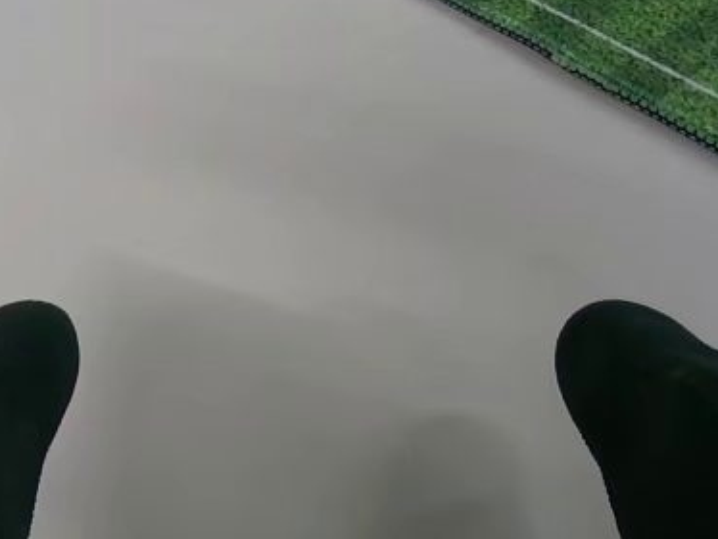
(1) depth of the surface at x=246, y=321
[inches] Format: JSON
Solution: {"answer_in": 5.1}
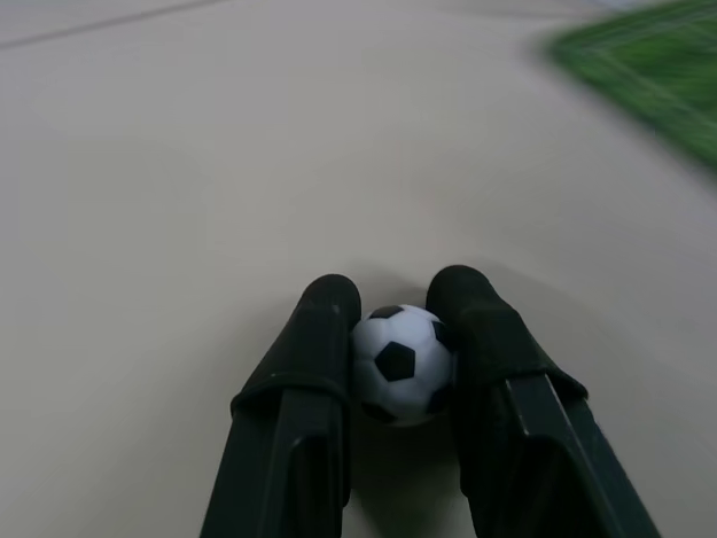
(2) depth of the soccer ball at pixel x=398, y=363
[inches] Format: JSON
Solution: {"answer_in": 2.9}
